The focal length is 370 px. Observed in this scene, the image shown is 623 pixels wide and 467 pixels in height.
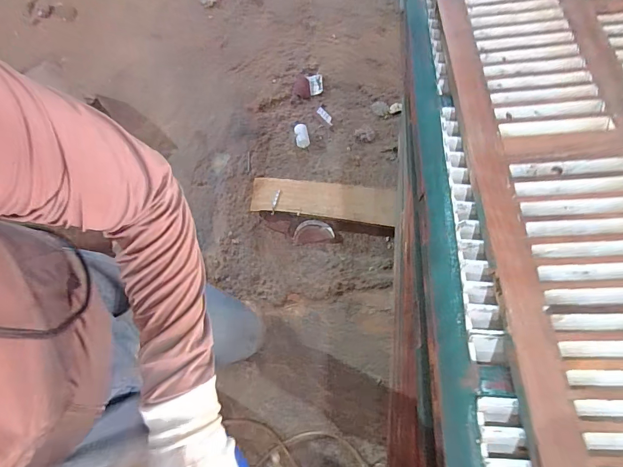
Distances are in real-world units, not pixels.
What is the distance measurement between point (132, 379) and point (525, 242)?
2.204ft

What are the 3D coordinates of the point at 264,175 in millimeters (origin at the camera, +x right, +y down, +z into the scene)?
(-184, -230, 1450)

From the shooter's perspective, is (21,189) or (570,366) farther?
(570,366)

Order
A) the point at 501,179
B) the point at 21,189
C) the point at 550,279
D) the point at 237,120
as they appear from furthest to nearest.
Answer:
the point at 237,120, the point at 501,179, the point at 550,279, the point at 21,189

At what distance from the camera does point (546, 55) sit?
80.9 centimetres

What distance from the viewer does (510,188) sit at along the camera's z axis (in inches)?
26.64

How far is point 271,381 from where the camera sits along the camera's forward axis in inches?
47.88

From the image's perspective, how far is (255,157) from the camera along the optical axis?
1503 mm

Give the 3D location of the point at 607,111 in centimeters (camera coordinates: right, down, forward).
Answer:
(57.8, -23.8, 72.0)

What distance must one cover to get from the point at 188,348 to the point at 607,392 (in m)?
0.577

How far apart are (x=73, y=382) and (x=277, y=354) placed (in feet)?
2.970

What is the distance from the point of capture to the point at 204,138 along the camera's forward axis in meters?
1.527

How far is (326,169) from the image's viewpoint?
1.495 m

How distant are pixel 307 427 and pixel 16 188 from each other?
114.3 centimetres

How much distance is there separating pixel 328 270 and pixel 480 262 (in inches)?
28.88

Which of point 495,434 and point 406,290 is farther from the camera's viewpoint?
point 406,290

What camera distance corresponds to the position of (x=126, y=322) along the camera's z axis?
51.1 cm

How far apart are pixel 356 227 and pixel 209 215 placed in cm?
55.4

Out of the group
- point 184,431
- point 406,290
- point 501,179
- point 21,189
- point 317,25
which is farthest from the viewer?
point 317,25

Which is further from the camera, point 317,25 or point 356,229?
point 317,25

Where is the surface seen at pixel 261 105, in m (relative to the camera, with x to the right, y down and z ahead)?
(-0.210, -0.535, 1.547)

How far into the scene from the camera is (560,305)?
0.586 m

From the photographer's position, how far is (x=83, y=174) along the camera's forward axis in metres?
0.266
